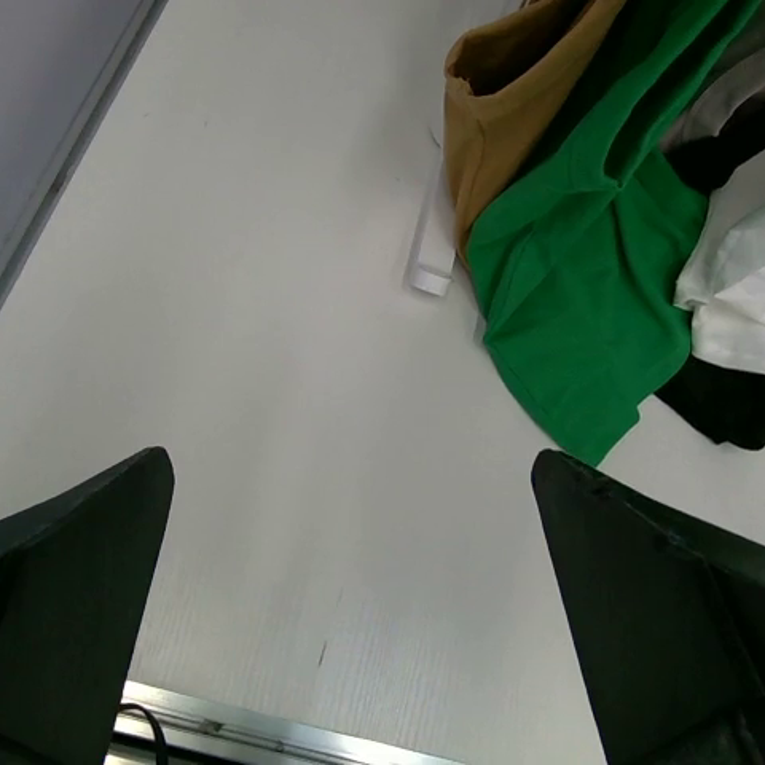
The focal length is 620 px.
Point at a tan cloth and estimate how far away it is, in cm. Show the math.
Pixel: (513, 67)
Opposite edges: (446, 66), (546, 129)
Size in the image = sqrt((546 - 446)^2 + (129 - 66)^2) = 118 px
True size ≈ 7.3 cm
Distance = focal length * true size / size in the image = 620 * 7.3 / 118 = 38.4 cm
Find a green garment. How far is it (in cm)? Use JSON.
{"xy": [580, 251], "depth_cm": 48.1}
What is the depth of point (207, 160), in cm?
50.9
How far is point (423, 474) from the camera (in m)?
0.447
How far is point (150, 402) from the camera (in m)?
0.431
